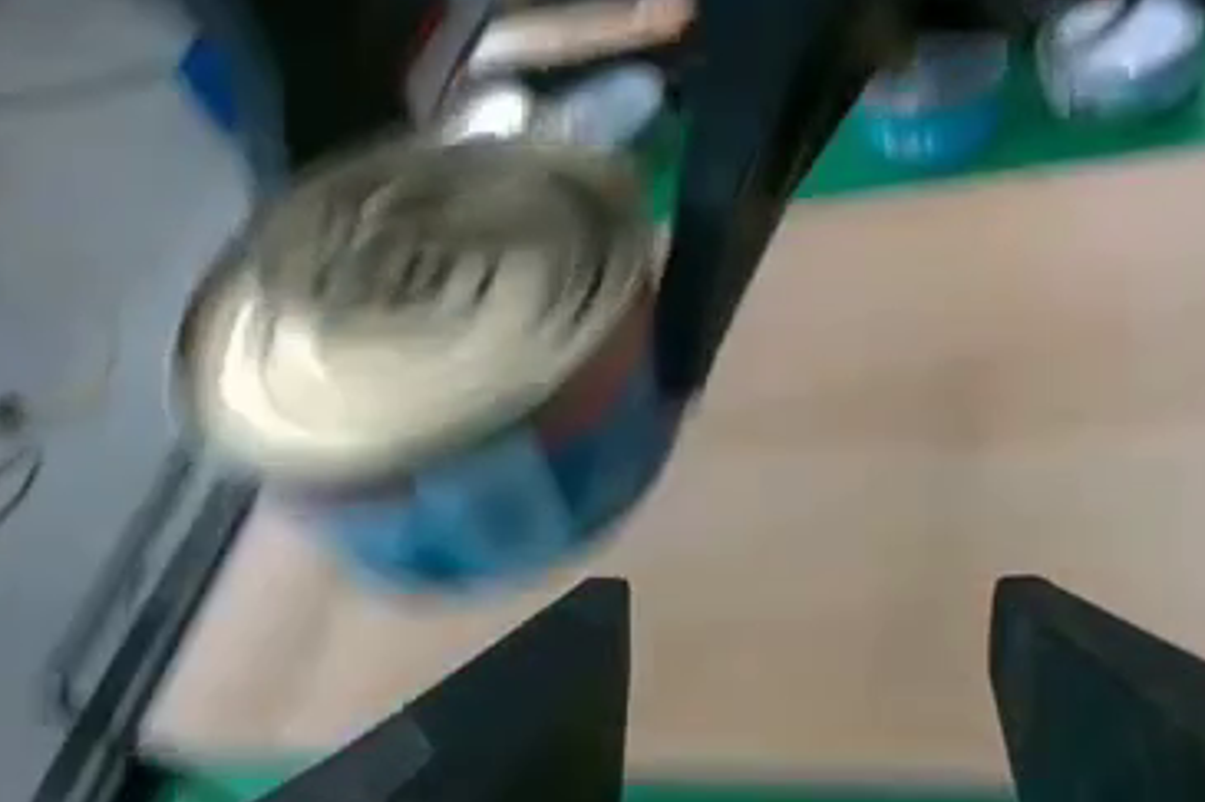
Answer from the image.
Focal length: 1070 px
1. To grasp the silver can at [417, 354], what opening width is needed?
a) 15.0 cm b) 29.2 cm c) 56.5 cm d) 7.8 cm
d)
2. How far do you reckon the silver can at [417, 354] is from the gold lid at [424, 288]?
1.6 cm
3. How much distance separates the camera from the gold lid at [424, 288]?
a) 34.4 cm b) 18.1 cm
b)
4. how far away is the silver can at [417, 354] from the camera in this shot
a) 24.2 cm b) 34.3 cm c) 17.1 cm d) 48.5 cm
c)
